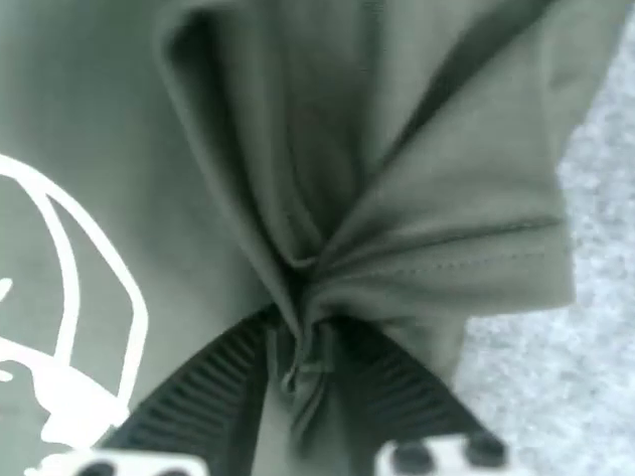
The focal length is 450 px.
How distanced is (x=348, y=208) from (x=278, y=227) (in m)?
0.020

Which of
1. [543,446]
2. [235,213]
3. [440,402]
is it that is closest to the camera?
[440,402]

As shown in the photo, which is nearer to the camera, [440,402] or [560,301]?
[440,402]

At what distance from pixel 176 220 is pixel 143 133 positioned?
25 mm

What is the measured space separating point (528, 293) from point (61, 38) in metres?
0.140

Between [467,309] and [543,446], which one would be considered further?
[543,446]

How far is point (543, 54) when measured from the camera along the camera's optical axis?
11.2cm

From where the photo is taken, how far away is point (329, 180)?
12.5 centimetres

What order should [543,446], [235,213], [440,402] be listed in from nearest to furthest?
[440,402], [235,213], [543,446]

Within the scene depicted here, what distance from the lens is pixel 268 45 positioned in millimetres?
111

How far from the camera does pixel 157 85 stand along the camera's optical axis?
116 mm

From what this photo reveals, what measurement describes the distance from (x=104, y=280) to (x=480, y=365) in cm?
11.7

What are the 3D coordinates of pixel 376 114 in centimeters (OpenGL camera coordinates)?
(1.5, 3.1, -11.6)

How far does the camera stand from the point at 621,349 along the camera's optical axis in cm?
13.5

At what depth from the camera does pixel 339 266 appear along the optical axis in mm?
128

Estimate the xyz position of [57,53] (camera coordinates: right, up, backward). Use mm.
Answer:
(-67, 48, -118)

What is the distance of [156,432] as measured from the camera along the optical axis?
0.309 ft

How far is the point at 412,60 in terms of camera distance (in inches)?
4.39

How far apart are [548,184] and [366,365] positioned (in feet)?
0.222

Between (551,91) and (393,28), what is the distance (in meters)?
0.043

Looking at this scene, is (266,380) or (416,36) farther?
(266,380)

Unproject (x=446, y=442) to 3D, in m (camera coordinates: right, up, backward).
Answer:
(0.024, -0.038, -0.085)

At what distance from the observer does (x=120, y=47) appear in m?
0.115
